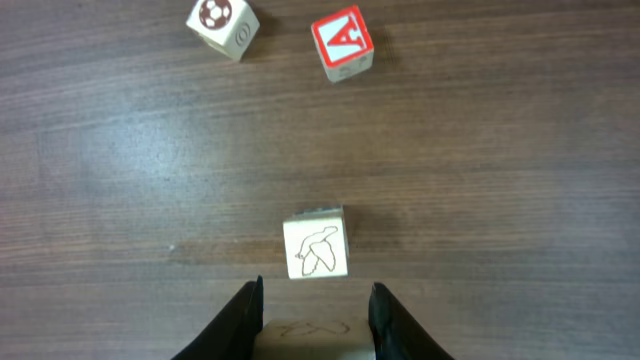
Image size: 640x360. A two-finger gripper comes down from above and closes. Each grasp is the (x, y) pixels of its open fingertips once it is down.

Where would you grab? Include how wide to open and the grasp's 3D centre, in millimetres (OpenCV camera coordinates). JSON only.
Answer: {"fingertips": [[278, 242], [366, 233]], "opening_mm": 53, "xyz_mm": [3, 35, 191]}

